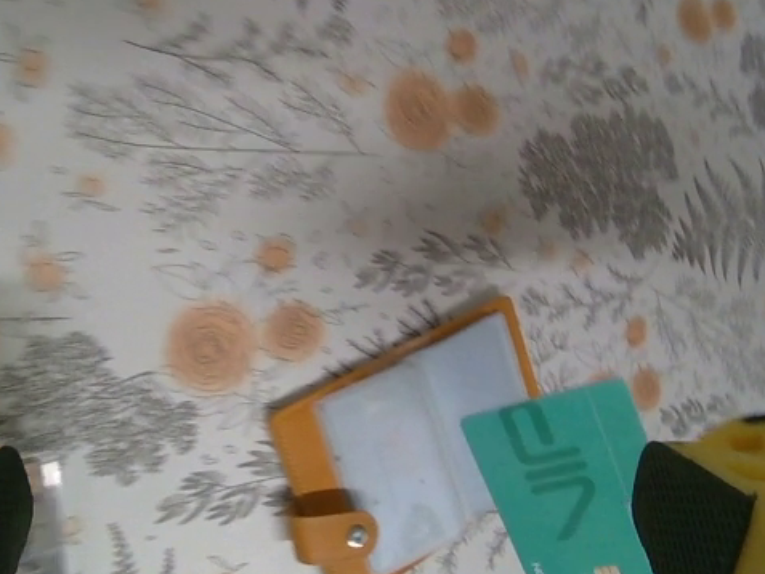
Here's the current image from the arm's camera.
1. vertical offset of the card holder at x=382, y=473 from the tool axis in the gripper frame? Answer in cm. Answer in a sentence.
For the arm to point straight at the card holder at x=382, y=473, its up/down shift in the gripper's own frame is 16.4 centimeters down.
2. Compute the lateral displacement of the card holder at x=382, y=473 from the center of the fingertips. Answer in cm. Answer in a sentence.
Centering the tool tip on the card holder at x=382, y=473 calls for a sideways translation of 2.9 centimeters right.
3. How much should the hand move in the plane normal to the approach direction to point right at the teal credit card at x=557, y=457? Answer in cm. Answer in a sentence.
In gripper coordinates, pointing the fingers straight at the teal credit card at x=557, y=457 calls for a shift of 7.2 centimeters right and 7.1 centimeters down.
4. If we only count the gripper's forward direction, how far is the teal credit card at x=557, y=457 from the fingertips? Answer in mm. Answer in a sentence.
Along the gripper's pointing direction, the teal credit card at x=557, y=457 lies ahead of the fingertips by 76 millimeters.
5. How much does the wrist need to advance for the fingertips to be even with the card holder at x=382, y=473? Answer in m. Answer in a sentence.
The forward offset of the card holder at x=382, y=473 from the gripper's fingertips along the gripper's axis is 0.159 meters.
